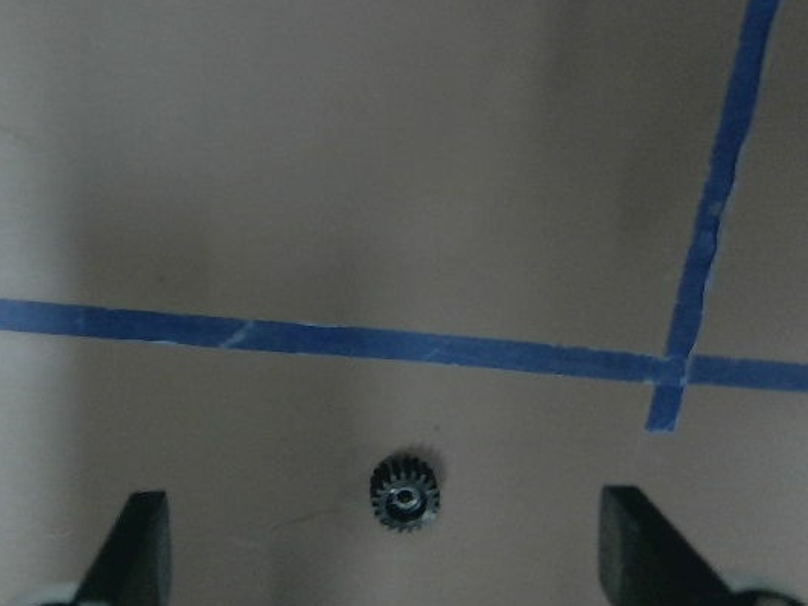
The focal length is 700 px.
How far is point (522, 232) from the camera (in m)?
0.21
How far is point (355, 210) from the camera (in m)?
0.20
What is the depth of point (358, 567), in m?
0.23
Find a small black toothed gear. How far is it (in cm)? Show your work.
Pixel: (404, 491)
Opposite edges: (370, 492), (438, 492)
Size in the image = 438 − 370 = 68 px
Real size ≈ 2.2 cm
Depth = focal length × real size ÷ size in the image = 700 × 2.2 ÷ 68 = 22.6 cm
